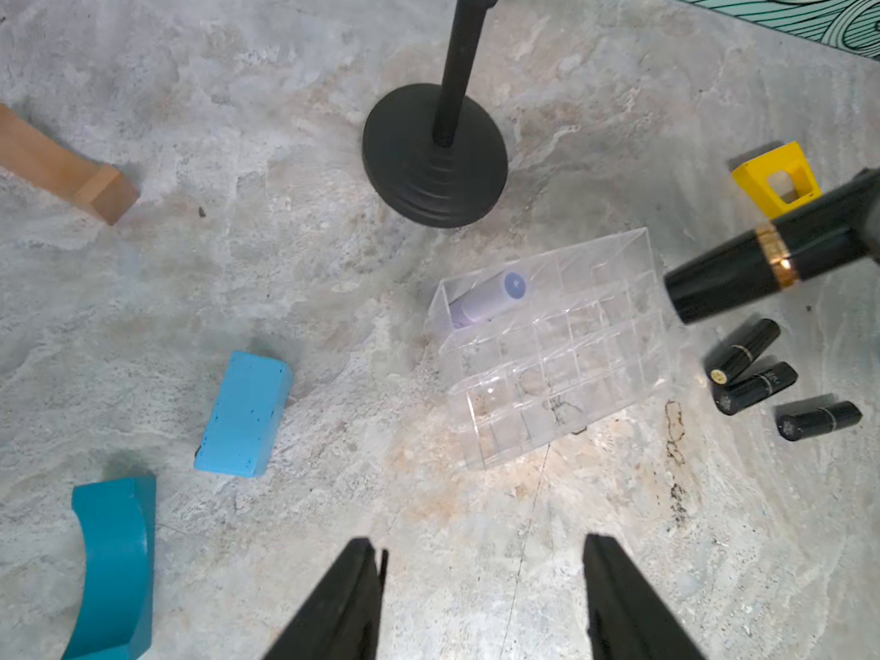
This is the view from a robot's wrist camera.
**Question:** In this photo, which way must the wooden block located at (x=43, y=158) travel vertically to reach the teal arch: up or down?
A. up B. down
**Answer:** B

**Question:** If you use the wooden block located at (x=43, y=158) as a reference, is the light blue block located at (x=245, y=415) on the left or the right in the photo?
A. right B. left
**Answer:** A

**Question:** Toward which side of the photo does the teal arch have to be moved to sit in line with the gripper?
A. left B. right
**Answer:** B

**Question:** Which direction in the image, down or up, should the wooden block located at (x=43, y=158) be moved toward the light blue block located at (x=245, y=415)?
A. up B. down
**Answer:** B

